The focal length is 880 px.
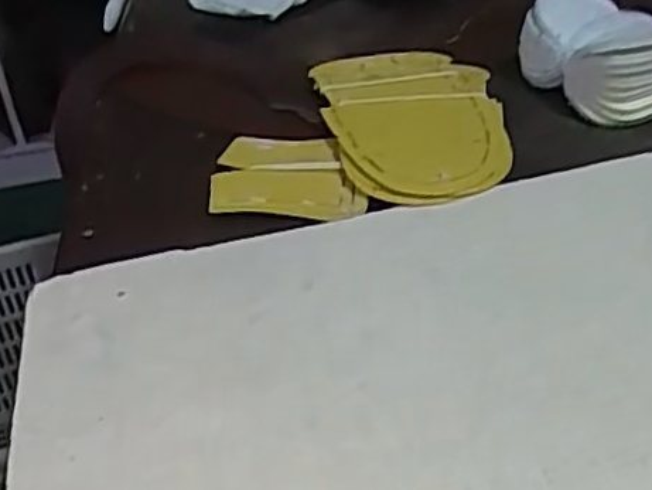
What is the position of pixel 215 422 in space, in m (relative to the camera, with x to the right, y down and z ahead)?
(-0.042, 0.067, 0.336)

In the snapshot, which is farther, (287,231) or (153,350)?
(287,231)

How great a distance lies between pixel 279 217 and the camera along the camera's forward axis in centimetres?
45.6

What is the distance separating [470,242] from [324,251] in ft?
0.233

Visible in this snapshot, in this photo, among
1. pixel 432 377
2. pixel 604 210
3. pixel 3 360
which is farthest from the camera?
pixel 3 360

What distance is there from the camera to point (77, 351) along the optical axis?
0.381 m

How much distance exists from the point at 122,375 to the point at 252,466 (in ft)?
0.261

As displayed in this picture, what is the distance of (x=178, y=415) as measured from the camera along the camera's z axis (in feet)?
1.124

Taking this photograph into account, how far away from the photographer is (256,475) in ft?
1.021

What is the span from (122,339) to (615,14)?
0.378m

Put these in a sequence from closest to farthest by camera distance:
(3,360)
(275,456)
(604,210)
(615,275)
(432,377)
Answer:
(275,456) < (432,377) < (615,275) < (604,210) < (3,360)

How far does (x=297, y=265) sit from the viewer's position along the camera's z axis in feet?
1.374

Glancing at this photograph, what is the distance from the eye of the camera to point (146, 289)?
0.413 meters

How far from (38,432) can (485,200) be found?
0.243 m

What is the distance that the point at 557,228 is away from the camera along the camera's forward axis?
429mm

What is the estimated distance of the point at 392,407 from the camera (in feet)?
1.106

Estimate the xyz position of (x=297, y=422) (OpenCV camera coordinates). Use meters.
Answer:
(-0.011, 0.067, 0.332)

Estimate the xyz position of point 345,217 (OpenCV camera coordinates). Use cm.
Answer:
(1.0, -1.4, 45.4)

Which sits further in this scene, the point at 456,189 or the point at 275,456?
the point at 456,189

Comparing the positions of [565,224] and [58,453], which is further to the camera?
[565,224]

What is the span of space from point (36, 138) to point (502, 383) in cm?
187.6

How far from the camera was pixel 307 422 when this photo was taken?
0.332m

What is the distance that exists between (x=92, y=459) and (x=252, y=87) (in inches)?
12.56
